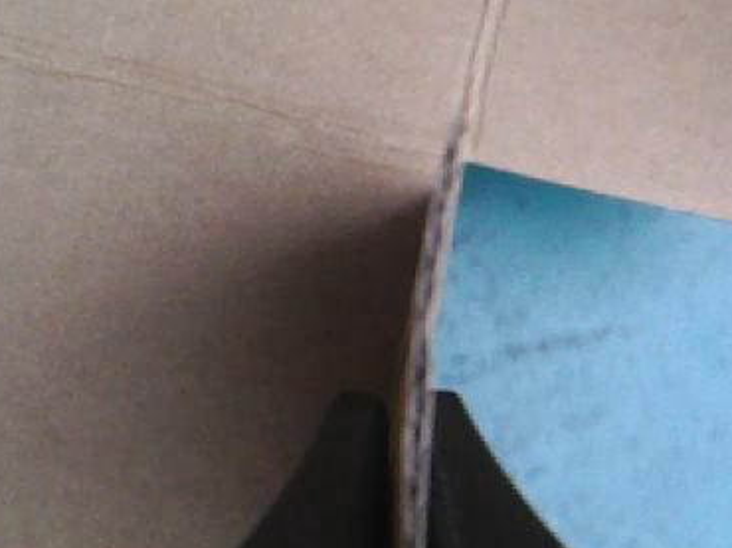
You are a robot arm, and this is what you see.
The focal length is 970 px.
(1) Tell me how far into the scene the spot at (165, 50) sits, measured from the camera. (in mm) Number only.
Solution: 195
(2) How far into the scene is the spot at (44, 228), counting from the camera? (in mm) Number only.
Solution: 191
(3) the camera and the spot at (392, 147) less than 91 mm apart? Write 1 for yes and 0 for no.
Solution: 0
